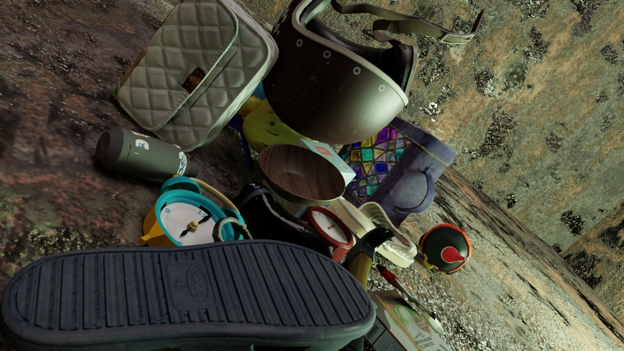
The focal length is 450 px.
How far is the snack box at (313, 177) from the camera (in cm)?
69.0
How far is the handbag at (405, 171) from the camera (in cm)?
88.2
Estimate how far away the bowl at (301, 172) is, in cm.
58.6
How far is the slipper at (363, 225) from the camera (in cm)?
72.5
